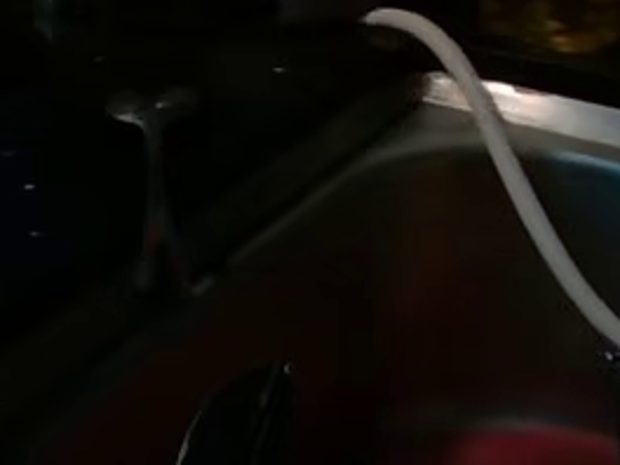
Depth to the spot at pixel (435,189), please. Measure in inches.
17.8 inches, roughly.
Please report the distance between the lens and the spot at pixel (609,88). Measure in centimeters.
That's 44.2 centimeters.
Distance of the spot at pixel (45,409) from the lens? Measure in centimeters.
Approximately 31.4 centimeters.
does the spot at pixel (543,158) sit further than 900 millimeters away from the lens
No
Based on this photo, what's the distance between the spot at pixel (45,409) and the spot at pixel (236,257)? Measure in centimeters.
roughly 10.1 centimeters
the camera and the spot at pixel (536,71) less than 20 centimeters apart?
No
